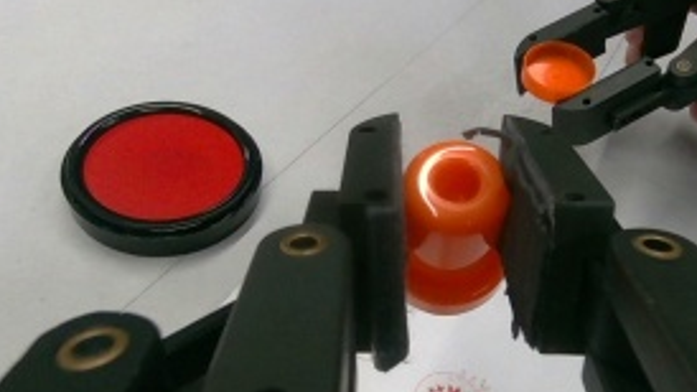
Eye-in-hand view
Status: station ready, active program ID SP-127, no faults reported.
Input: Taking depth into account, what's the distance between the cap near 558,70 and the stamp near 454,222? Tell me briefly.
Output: Roughly 12.7 centimetres in a straight line.
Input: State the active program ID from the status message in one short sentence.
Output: The active program ID is SP-127.
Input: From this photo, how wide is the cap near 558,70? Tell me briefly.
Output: Approximately 2.8 centimetres.
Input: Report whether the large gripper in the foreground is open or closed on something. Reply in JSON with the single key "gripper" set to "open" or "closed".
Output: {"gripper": "closed"}
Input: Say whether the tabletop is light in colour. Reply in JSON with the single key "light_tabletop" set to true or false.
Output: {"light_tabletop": true}
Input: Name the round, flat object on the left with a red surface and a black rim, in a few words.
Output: A red ink pad
